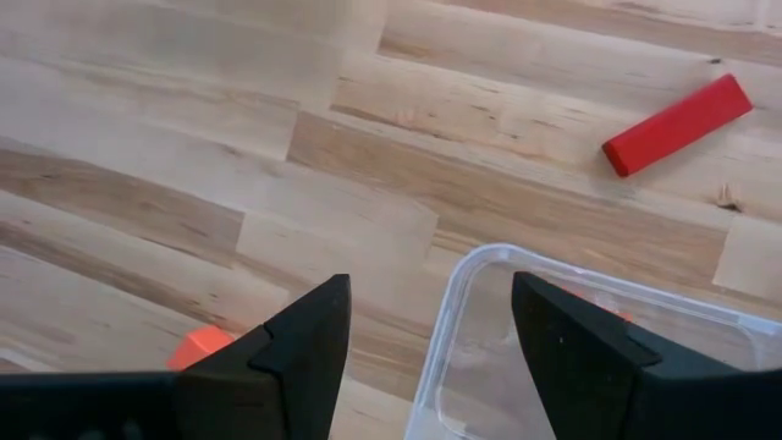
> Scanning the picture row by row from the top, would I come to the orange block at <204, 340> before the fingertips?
no
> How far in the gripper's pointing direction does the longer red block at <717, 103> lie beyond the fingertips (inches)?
5.6 inches
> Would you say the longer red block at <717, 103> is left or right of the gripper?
right
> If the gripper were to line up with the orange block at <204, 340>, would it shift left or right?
left
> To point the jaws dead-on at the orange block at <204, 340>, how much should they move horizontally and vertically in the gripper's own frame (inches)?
5.7 inches to the left, 4.6 inches down
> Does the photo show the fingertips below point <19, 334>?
no
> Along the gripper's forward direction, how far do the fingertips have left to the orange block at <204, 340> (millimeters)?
128 millimeters
